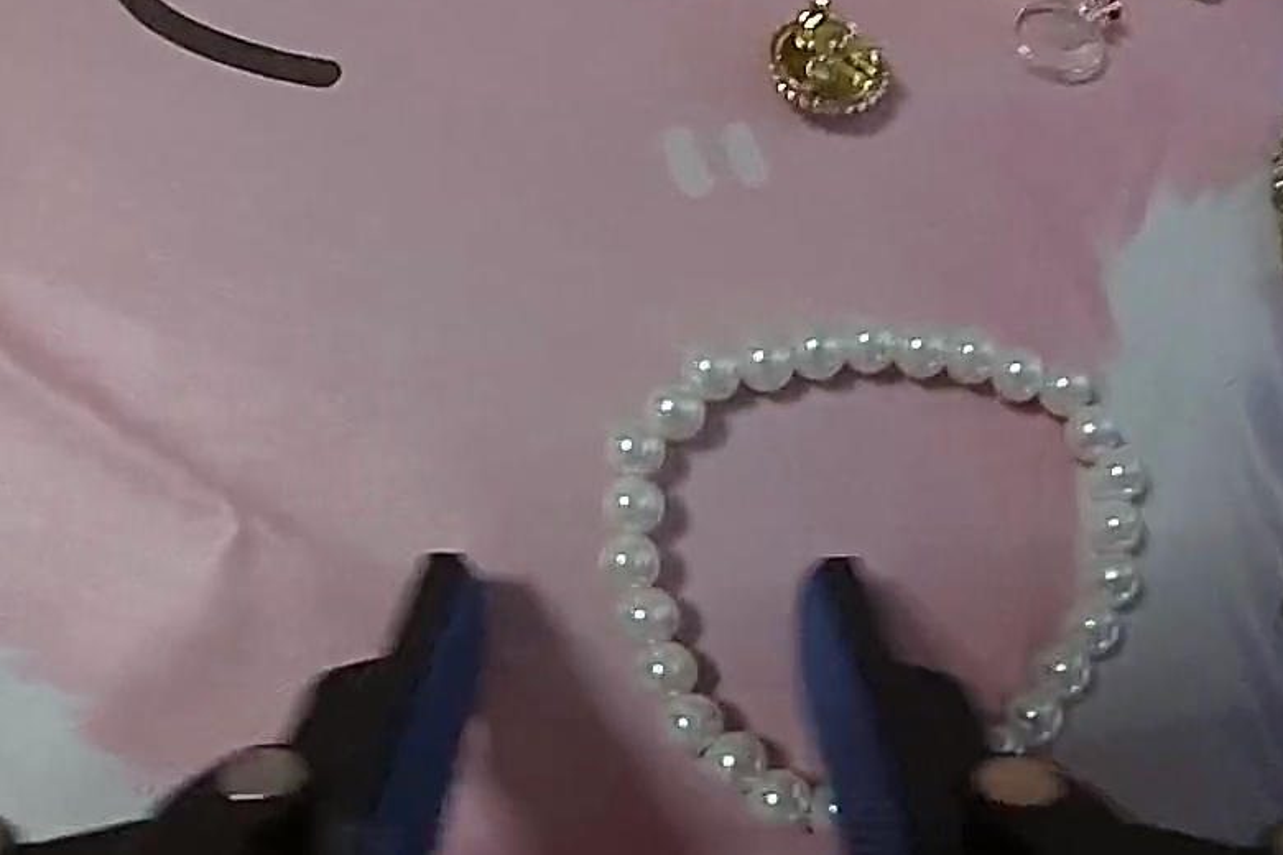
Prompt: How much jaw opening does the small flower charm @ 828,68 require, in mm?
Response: 19

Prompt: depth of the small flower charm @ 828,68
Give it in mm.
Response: 151

